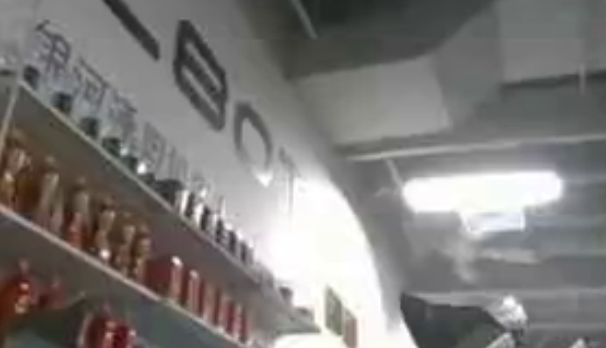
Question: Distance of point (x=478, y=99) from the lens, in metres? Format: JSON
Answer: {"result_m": 5.503}

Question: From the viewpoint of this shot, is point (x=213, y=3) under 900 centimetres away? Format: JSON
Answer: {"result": true}

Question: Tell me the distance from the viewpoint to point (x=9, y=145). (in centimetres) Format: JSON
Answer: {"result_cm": 183.0}

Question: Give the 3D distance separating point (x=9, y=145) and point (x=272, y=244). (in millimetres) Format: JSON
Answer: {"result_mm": 2725}

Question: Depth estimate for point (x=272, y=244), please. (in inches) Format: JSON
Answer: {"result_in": 175.1}

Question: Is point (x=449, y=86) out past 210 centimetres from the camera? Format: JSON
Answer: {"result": true}

